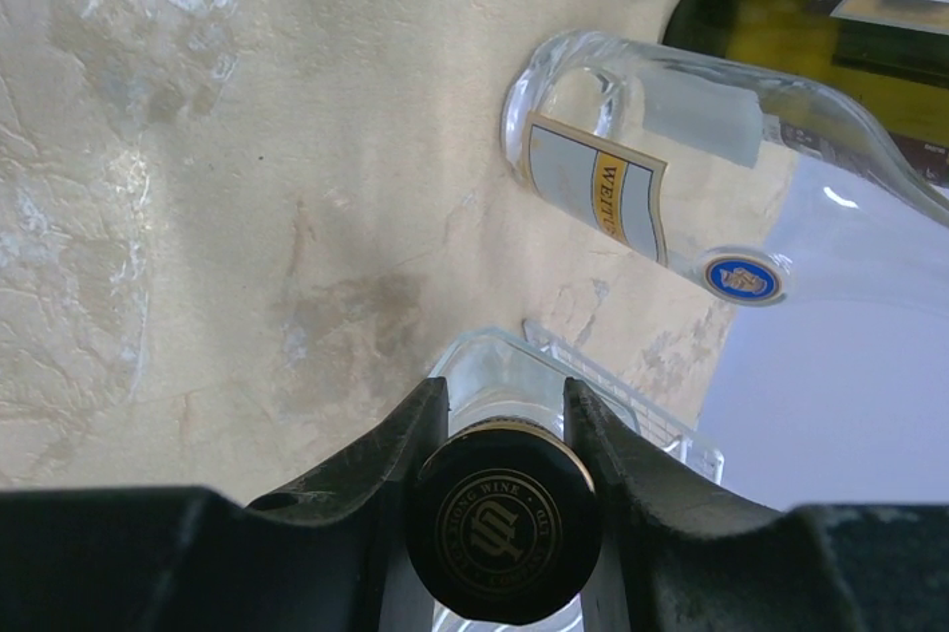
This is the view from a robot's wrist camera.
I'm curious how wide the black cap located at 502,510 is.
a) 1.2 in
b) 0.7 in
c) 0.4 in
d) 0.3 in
a
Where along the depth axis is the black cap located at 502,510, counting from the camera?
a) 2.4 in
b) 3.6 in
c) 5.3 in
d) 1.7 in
b
